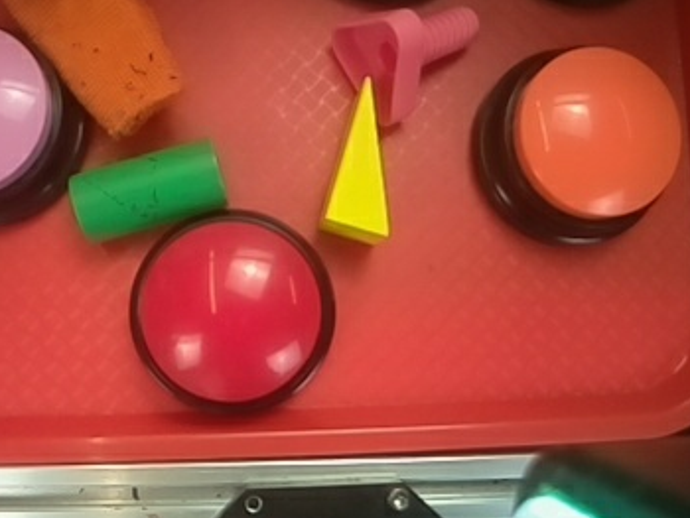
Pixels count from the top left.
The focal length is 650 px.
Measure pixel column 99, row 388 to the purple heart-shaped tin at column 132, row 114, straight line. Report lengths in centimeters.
not found
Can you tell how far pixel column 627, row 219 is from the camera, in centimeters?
28.7 cm
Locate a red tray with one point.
column 543, row 369
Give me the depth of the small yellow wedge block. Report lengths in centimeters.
26.4 cm
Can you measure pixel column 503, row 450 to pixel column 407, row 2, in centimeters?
20.5 cm
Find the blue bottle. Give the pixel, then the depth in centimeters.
not visible
